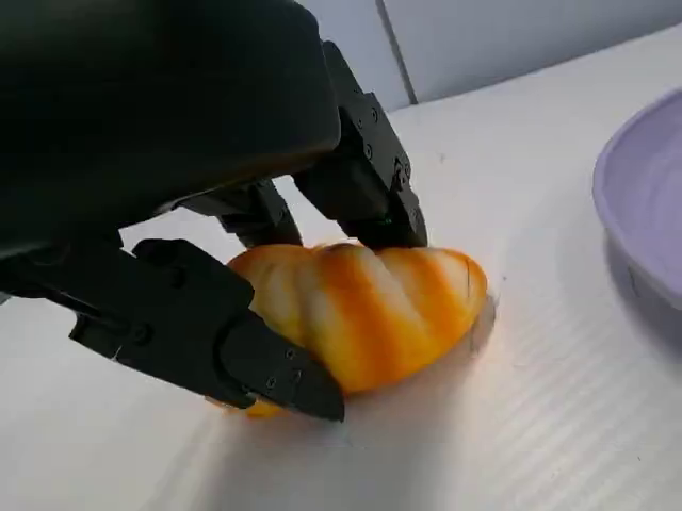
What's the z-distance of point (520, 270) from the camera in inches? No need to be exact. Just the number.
7

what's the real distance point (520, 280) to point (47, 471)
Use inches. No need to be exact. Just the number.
9

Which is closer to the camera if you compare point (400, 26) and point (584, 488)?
point (584, 488)

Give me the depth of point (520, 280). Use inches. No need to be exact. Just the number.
7

